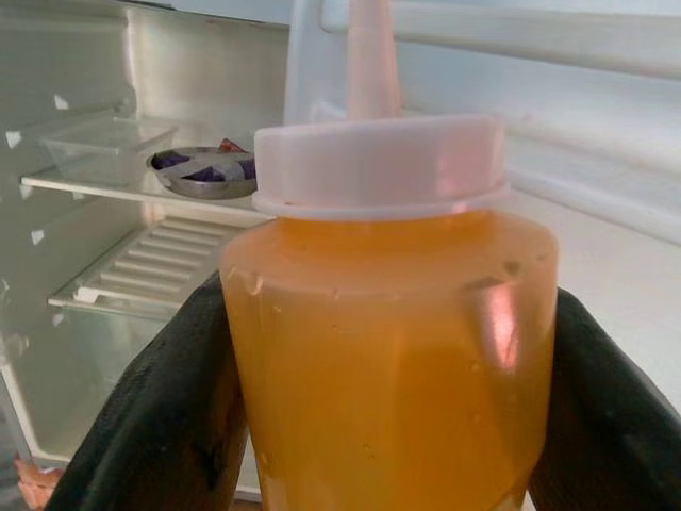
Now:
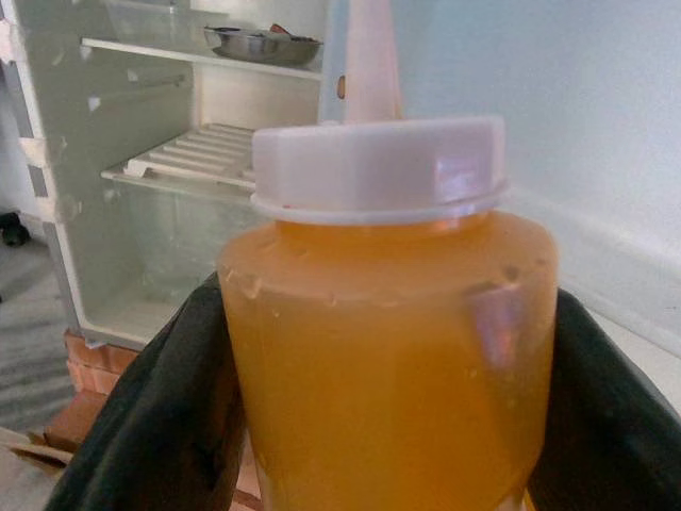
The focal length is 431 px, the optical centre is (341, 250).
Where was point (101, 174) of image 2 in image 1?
[49, 300]
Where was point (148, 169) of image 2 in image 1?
[100, 296]
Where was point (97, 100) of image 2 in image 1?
[40, 233]
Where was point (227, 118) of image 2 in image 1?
[180, 210]
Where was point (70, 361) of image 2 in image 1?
[23, 482]
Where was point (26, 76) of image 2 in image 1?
out of view
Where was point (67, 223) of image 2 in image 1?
[13, 362]
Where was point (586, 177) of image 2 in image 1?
hidden
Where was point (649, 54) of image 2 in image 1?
hidden
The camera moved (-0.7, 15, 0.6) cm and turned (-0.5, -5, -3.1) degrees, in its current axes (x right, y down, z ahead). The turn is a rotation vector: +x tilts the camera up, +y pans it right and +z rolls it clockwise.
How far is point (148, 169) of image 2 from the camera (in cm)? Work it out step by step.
Match in image 1: (100, 296)
Lens distortion: small
With the camera's turn undone = (100, 296) rotated by (0.5, 5, 3.1) degrees = (145, 279)
Parallax in y = 279 − 169 = 110 px
Pixels from centre = 279 − 250 = 29 px
Depth = (focal length × move down − pixels from centre × move ahead) / parallax = (431 × 15 − 29 × 0.6) / 110 = (6465 − 17.4) / 110 = 6447.6 / 110 = 58.6 cm
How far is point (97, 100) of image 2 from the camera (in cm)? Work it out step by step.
Match in image 1: (40, 233)
Lens distortion: small
With the camera's turn undone = (40, 233) rotated by (0.5, 5, 3.1) degrees = (94, 216)
Parallax in y = 216 − 100 = 116 px
Pixels from centre = 216 − 250 = -34 px
Depth = (focal length × move down − pixels from centre × move ahead) / parallax = (431 × 15 − (-34) × 0.6) / 116 = (6465 − (-20.4)) / 116 = 6485.4 / 116 = 55.9 cm
